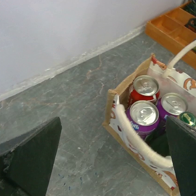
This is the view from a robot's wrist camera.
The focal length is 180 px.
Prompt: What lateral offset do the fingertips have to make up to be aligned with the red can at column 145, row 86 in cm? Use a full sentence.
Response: The side offset from the fingertips to the red can at column 145, row 86 works out to 6.5cm right.

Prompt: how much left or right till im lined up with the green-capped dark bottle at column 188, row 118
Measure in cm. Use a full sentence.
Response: The left-right offset of the green-capped dark bottle at column 188, row 118 with respect to the end effector is 10.4cm right.

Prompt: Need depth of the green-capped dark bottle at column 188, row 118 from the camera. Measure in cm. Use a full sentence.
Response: The z-distance from the camera to the green-capped dark bottle at column 188, row 118 is 25.0cm.

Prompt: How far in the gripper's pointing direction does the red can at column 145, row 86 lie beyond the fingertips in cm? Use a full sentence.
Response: Depth-wise, along the approach, the red can at column 145, row 86 lies in front of the fingers by 17.2cm.

